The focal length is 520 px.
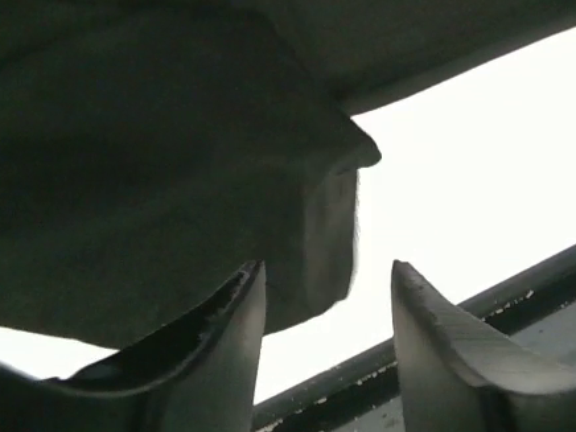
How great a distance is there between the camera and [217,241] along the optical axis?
0.220 m

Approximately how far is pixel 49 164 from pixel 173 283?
6.7 centimetres

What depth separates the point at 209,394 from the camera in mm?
77

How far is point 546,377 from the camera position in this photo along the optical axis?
65 millimetres

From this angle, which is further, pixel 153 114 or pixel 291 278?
pixel 291 278

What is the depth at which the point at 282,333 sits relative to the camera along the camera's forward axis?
25.3 centimetres

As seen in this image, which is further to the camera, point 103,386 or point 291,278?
point 291,278

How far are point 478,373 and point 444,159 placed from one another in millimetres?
193

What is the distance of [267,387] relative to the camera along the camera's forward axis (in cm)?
26.2

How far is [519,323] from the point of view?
0.291m

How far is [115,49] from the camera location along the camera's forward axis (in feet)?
0.628

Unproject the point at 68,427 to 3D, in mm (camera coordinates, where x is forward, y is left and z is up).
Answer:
(44, 18, -18)

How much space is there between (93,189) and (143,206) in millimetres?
19

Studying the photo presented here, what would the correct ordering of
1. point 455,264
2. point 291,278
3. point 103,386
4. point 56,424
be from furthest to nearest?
point 455,264 > point 291,278 > point 103,386 > point 56,424

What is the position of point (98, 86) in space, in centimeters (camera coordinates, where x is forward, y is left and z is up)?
(19.4, 7.0, 4.8)

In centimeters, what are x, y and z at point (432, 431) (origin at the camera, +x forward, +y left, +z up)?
(7.9, -2.3, -3.4)

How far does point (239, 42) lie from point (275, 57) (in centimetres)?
1.5

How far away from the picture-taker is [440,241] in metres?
0.262

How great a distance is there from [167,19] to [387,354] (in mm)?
198

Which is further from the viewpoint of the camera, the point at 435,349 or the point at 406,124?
the point at 406,124

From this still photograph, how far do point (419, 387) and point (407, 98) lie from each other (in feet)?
0.548

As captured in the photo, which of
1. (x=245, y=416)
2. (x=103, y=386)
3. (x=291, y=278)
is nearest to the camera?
(x=103, y=386)

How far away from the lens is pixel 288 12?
0.667ft
